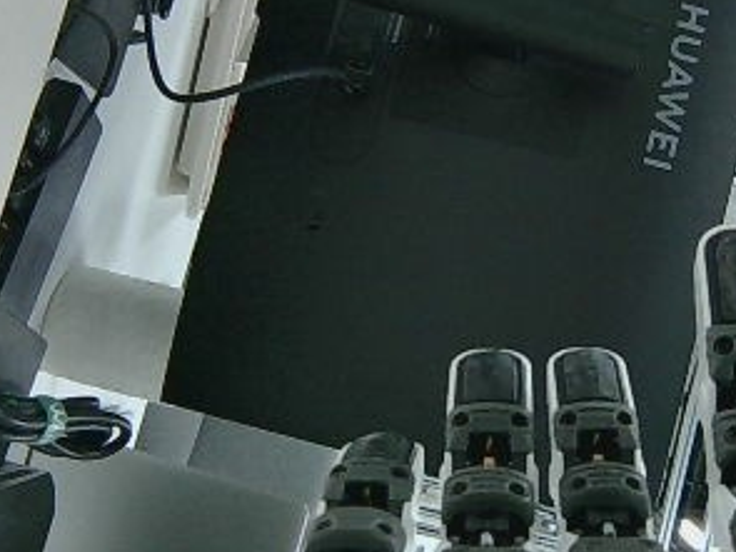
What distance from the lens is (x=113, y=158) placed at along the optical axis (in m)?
0.856

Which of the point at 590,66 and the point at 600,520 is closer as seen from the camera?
the point at 600,520

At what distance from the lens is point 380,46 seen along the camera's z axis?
719mm

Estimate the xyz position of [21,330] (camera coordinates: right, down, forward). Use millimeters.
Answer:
(-195, 31, 687)

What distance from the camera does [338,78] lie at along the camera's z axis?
714 mm

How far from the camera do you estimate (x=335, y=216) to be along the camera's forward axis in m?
0.710

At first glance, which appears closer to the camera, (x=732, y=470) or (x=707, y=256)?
(x=732, y=470)

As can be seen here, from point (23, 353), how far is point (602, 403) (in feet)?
1.735

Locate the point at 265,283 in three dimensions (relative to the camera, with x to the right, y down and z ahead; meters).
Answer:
(-0.061, 0.004, 0.714)

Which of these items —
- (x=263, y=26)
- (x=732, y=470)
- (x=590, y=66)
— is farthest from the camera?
(x=263, y=26)

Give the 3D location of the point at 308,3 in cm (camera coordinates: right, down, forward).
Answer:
(-3.7, -17.0, 73.3)

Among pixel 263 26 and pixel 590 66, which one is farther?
pixel 263 26

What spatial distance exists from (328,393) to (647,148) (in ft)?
0.787

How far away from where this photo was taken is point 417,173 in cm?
70.3

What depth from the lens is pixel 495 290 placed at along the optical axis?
0.684 meters

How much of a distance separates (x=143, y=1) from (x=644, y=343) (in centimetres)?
37.5

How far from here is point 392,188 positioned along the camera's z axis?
2.312 ft

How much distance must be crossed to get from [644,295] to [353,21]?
0.813ft

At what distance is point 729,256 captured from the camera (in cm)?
21.3

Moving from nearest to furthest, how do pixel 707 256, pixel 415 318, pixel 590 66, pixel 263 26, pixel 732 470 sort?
pixel 732 470 → pixel 707 256 → pixel 590 66 → pixel 415 318 → pixel 263 26

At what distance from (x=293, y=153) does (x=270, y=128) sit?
0.022 metres

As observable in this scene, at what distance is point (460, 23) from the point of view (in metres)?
0.641

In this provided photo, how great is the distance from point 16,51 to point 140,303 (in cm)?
35.3
